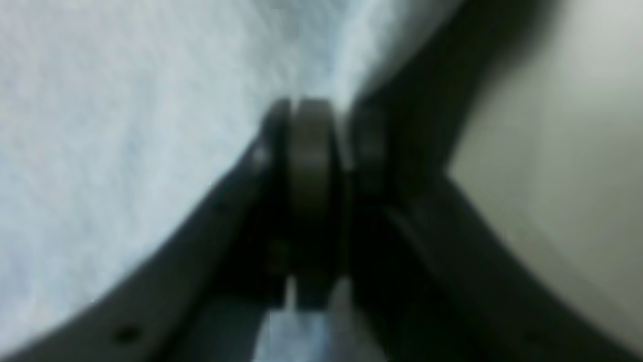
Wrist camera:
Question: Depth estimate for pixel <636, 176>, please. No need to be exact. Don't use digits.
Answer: Ten centimetres.

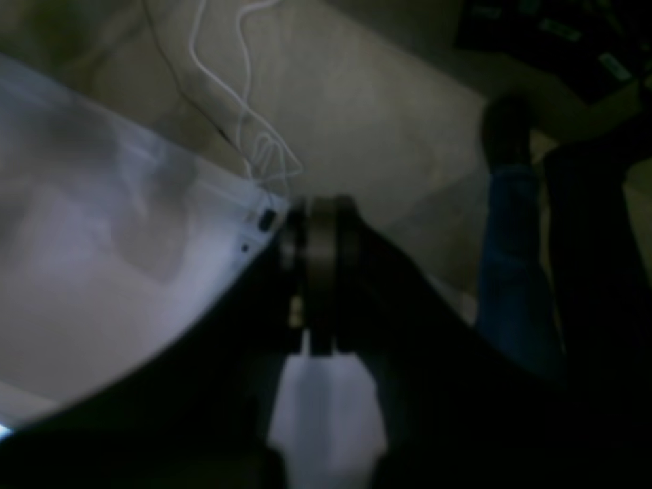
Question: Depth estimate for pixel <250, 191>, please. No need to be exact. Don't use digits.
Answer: Sixty-three centimetres.

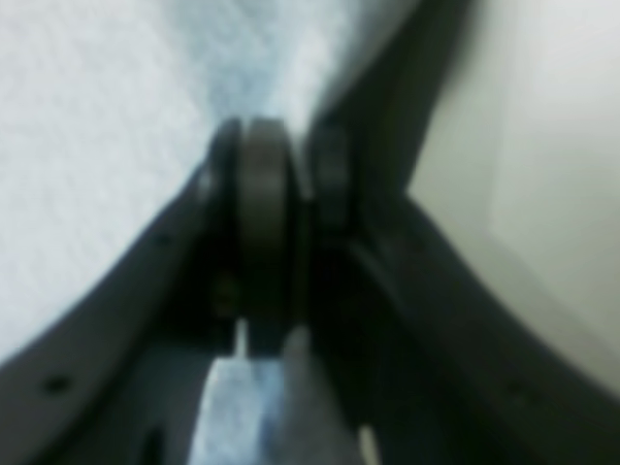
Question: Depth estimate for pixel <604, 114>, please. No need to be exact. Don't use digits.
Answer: Ten centimetres.

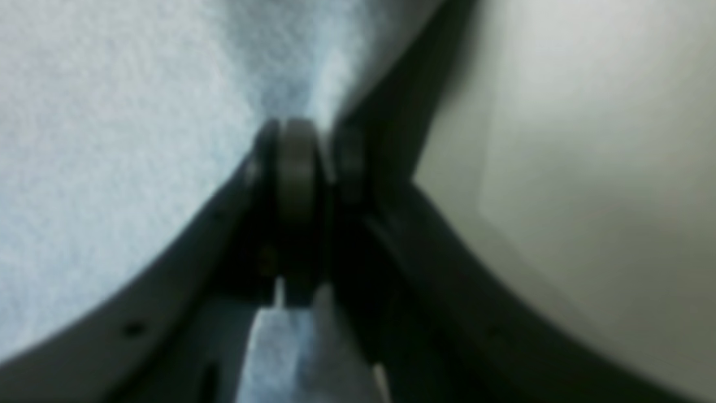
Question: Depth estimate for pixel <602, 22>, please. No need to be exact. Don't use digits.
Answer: Ten centimetres.

